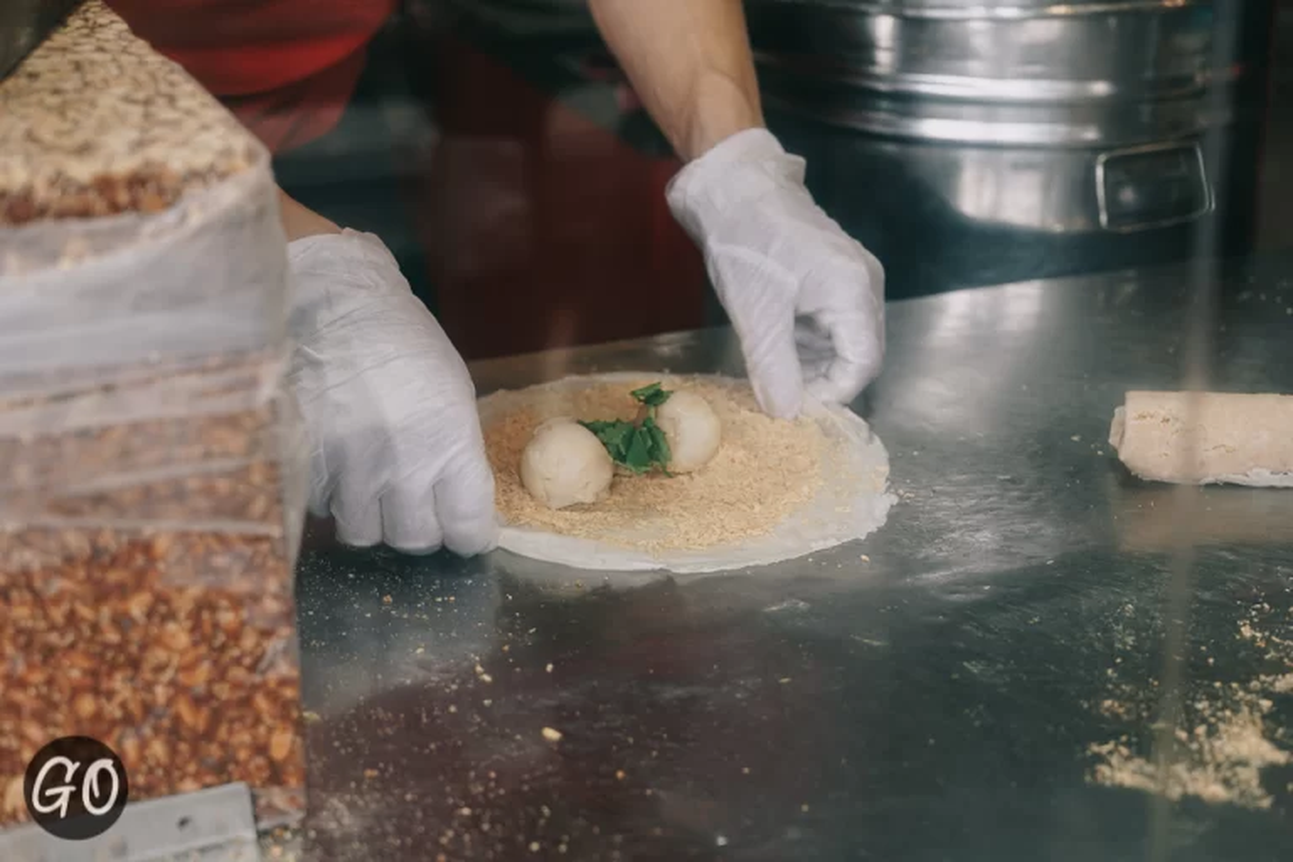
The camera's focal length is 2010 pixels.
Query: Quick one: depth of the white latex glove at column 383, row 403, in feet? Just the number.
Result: 3.4
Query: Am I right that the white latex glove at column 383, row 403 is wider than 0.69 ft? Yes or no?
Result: no
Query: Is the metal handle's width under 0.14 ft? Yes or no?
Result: no
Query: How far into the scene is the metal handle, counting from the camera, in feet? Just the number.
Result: 4.8
